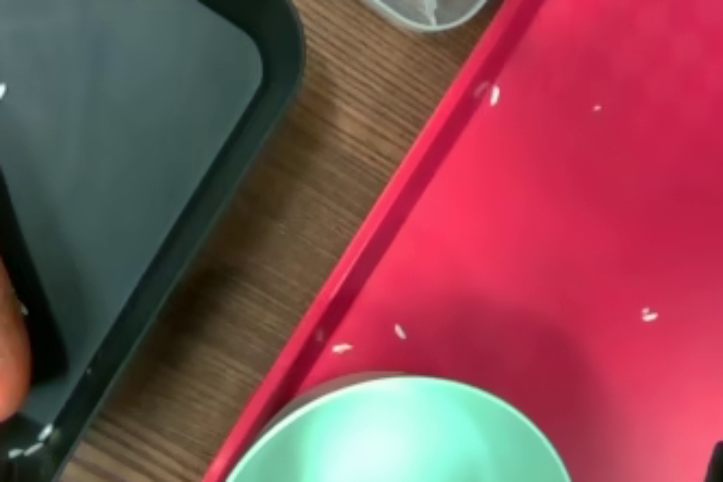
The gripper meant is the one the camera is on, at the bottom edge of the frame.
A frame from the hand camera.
Does the end effector need a leftward or rightward shift to align with the black tray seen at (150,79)?
left
Estimate how much forward motion is left before the fingertips draw level with the black tray.
about 16.2 centimeters
